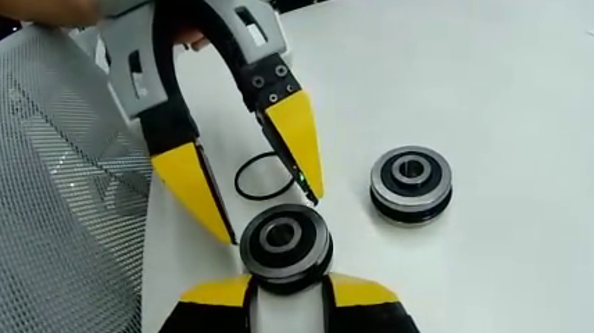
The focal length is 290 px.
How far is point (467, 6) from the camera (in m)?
0.372
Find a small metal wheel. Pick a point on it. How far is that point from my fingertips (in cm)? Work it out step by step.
Where the fingertips would meet: pixel (290, 271), depth ≈ 12.5 cm
Small metal wheel: pixel (287, 240), depth ≈ 12.2 cm
Ahead = object depth - fingertip depth = 12.2 - 12.5 = -0.3 cm
Right of the fingertips ≈ -0.1 cm
Down from the fingertips ≈ -1.7 cm
Total distance = √(ahead² + right² + down²) = √((-0.3)² + (-0.1)² + (-1.7)²) = 1.7 cm
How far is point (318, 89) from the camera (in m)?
0.265
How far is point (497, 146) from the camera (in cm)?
14.7
